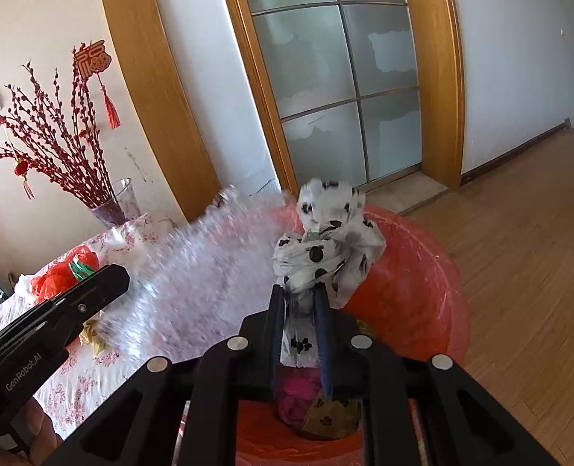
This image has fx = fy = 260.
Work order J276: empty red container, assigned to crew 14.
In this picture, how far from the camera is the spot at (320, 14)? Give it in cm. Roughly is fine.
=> 87
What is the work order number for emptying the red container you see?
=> J276
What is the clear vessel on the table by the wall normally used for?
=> Holding flowers or branches
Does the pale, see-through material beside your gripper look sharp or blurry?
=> Blurry
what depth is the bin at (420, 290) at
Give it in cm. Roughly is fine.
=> 23
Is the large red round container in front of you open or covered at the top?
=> The red container is open at the top.
